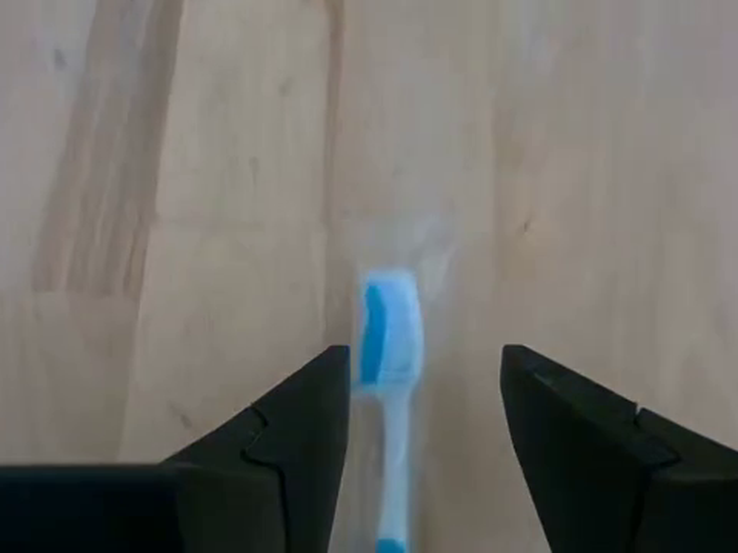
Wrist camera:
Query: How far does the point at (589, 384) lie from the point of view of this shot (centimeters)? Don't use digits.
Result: eight centimetres
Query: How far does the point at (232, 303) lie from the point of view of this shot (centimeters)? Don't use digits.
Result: thirteen centimetres
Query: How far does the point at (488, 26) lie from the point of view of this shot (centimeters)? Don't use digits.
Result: fifteen centimetres
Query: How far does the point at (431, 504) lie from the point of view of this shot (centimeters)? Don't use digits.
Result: twelve centimetres
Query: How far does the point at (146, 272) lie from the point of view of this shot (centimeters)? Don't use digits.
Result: thirteen centimetres
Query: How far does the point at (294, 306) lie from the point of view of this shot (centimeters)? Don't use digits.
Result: thirteen centimetres
